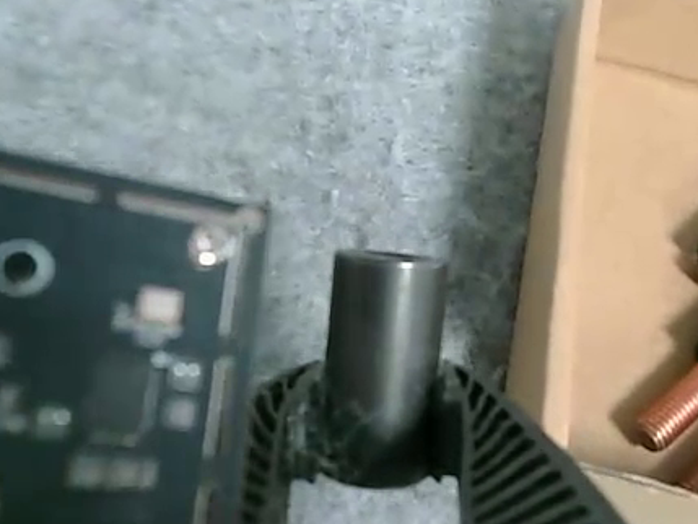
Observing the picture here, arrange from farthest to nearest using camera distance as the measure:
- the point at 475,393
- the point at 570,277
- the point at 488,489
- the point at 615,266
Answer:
the point at 615,266 → the point at 570,277 → the point at 475,393 → the point at 488,489

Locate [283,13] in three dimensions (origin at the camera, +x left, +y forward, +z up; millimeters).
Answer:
(22, 246, 83)

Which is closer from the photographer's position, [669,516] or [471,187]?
[669,516]

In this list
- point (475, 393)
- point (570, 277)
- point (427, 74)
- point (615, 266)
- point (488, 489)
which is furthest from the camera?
point (427, 74)

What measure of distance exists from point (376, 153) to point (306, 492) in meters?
0.099

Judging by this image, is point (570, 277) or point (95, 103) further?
point (95, 103)

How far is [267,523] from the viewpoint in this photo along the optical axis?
97mm

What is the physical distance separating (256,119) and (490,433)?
0.141 metres

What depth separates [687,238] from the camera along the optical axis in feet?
0.701

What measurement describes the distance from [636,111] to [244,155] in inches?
5.12

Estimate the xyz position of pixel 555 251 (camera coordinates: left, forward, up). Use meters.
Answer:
(-0.045, 0.158, 0.002)

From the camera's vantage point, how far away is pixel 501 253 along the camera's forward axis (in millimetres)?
206

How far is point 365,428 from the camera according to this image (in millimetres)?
107

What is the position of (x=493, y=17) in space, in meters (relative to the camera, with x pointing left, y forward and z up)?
(-0.051, 0.256, 0.087)

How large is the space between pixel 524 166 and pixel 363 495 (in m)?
0.110

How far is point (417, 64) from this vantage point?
0.240m

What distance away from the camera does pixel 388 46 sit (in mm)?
243

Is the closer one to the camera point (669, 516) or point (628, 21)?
point (669, 516)

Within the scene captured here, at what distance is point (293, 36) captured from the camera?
9.47 inches

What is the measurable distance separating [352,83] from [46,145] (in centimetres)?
9.0

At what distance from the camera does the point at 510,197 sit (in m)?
0.215

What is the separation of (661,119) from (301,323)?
0.141 metres

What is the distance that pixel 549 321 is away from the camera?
0.495 feet
